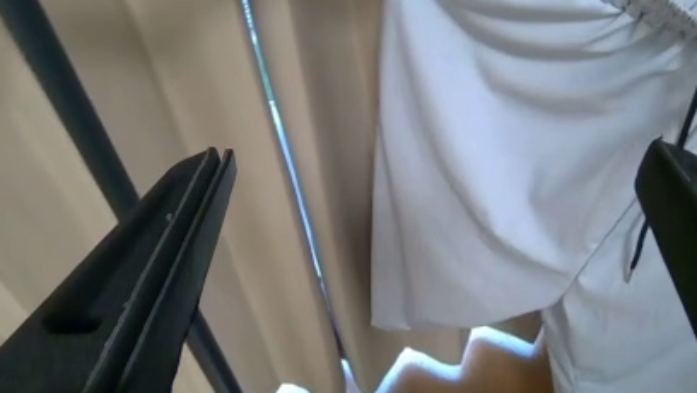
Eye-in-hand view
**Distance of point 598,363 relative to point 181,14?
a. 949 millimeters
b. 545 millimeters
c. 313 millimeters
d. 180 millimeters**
b.

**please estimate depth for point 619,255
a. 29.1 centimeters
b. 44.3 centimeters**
b.

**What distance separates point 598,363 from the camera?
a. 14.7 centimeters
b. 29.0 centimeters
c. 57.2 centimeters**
c.

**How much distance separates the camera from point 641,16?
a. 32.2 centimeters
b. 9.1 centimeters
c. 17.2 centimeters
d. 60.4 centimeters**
a.

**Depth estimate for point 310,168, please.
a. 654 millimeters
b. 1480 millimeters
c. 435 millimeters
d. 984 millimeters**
a.

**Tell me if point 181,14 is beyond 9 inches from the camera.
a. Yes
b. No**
a.

